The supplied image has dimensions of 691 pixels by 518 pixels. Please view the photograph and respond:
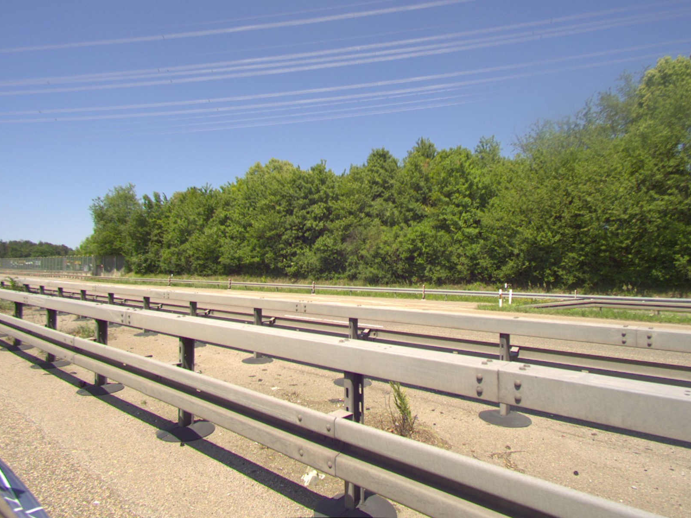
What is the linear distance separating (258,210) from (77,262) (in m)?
40.1

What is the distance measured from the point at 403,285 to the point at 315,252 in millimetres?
10298

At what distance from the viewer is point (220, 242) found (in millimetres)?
50771

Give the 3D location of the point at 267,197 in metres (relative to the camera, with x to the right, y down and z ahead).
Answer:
(-8.24, -6.31, 45.63)

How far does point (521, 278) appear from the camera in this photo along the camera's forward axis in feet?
108

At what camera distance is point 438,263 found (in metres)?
36.3

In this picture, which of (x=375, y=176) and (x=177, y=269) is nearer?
(x=375, y=176)

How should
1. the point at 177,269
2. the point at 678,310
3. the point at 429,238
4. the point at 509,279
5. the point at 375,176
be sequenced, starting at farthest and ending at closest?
1. the point at 177,269
2. the point at 375,176
3. the point at 429,238
4. the point at 509,279
5. the point at 678,310

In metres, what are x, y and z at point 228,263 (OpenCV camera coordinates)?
(-13.26, 0.57, 48.65)

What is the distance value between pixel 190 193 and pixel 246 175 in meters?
9.37

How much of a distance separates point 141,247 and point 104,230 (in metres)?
11.9

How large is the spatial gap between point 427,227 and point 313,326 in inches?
1073

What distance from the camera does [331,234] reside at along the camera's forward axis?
43690 millimetres

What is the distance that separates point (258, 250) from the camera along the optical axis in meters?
46.4

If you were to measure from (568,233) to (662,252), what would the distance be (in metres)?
5.33

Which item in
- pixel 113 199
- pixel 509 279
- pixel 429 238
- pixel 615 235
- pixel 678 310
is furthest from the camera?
pixel 113 199

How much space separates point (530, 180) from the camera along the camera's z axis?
3247 centimetres

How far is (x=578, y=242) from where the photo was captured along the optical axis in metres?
29.4

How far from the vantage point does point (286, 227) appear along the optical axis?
44465 mm

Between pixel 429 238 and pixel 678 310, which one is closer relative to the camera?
pixel 678 310

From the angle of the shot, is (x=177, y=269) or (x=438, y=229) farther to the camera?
(x=177, y=269)

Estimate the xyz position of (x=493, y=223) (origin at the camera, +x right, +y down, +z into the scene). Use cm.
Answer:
(1114, -256, 3250)

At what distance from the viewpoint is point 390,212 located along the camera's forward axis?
40323 millimetres
